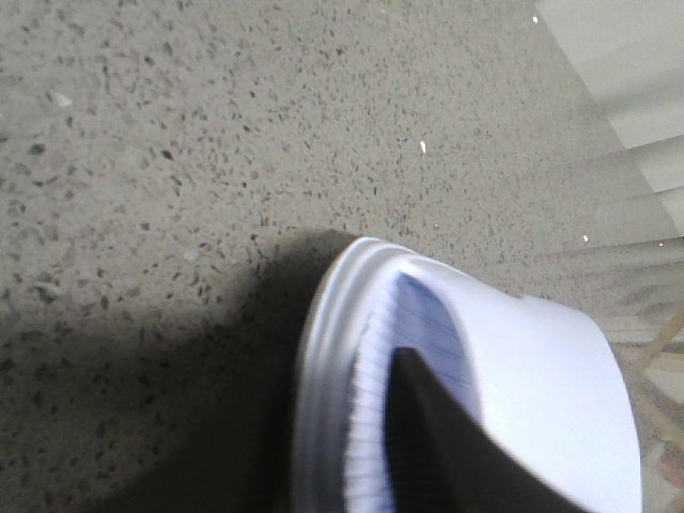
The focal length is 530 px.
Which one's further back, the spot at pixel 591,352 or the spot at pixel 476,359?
The spot at pixel 591,352.
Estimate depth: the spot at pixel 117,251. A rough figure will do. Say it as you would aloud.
Twelve centimetres.
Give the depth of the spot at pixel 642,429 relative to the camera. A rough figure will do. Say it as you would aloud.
Forty-three centimetres.
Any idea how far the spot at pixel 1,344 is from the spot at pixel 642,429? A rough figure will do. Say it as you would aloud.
Forty-seven centimetres.
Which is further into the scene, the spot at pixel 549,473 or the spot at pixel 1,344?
The spot at pixel 549,473.
